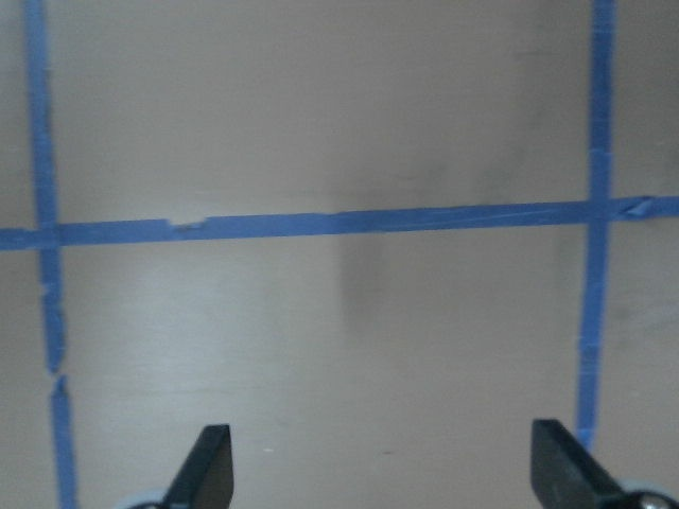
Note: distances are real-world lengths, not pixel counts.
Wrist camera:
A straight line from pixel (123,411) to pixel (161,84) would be 14.9 centimetres long.
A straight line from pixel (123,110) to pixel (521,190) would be 17.8 centimetres long.
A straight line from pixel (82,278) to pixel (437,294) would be 16.0 centimetres long.
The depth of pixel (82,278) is 22.1 centimetres.
